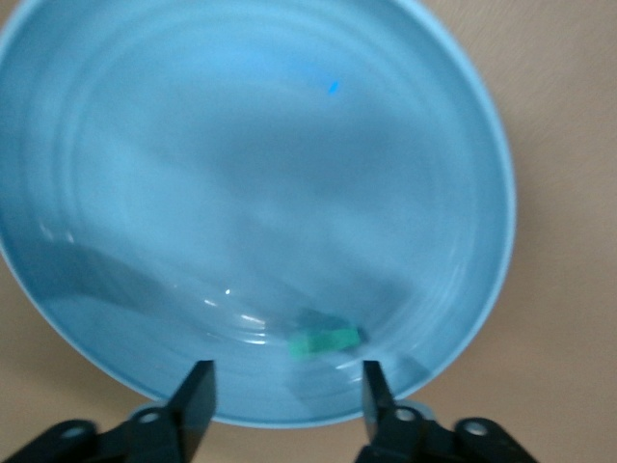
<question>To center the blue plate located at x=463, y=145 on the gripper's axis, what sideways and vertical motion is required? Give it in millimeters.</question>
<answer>right by 62 millimetres, up by 96 millimetres</answer>
